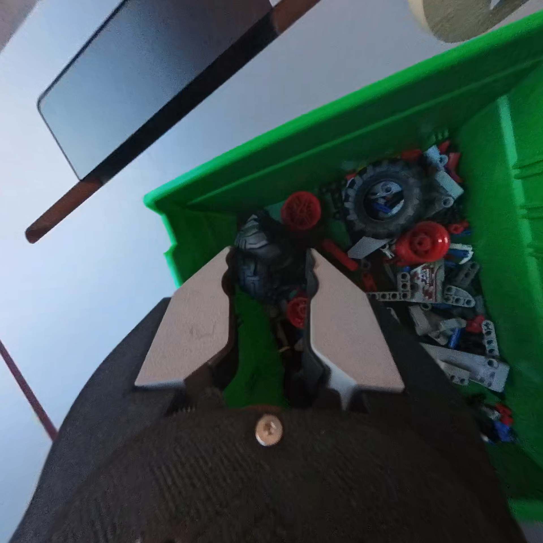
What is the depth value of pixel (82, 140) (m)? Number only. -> 0.247
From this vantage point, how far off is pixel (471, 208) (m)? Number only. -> 0.169
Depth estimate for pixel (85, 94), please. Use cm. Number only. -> 23.6
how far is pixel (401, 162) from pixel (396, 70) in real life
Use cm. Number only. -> 8.5
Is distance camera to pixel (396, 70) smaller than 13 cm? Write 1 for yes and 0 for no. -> 0
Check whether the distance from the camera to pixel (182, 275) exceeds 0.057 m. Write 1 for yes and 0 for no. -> 1
